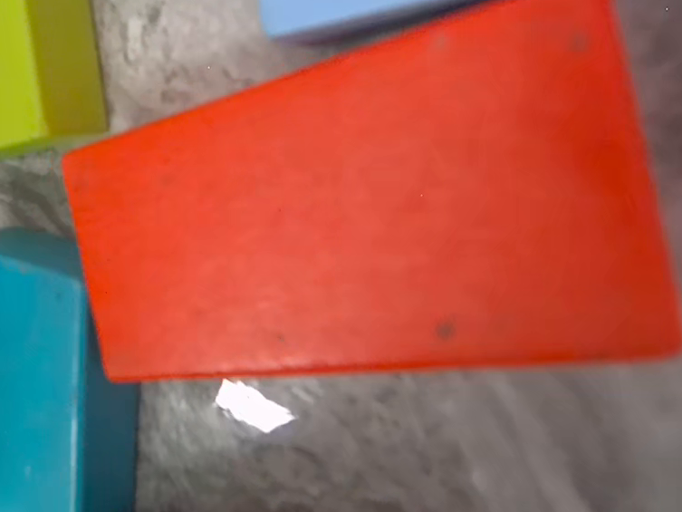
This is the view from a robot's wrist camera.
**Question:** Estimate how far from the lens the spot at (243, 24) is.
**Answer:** Approximately 7.9 cm

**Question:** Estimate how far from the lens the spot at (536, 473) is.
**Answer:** Approximately 7.8 cm

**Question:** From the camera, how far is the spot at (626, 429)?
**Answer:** Approximately 7.5 cm

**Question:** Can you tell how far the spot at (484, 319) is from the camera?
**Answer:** Approximately 6.2 cm

